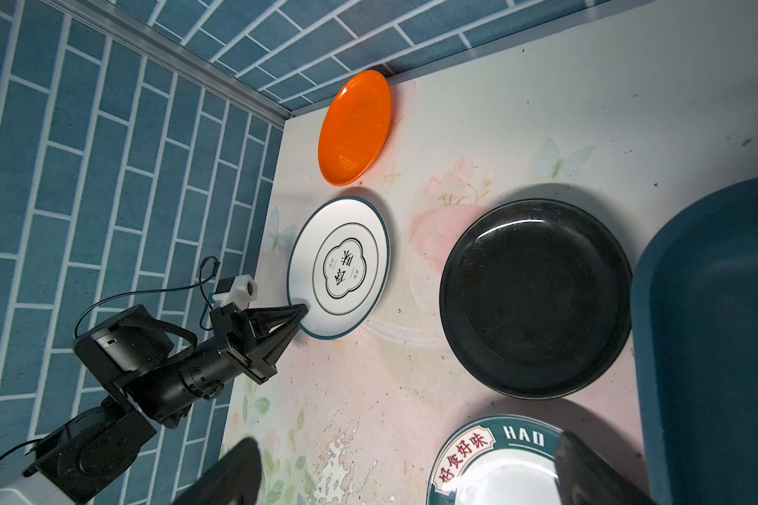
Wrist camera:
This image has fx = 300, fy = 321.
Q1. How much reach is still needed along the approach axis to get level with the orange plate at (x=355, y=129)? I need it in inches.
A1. 16.4 in

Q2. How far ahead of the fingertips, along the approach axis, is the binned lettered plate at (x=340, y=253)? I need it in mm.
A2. 333 mm

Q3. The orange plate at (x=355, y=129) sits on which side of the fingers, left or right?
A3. Left

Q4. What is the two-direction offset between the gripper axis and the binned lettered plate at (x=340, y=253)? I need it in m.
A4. 0.083 m to the left, 0.075 m down

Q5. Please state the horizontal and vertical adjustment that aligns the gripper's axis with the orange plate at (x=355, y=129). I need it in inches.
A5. 2.4 in to the left, 2.8 in up

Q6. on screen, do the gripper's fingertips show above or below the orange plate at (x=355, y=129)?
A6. Below

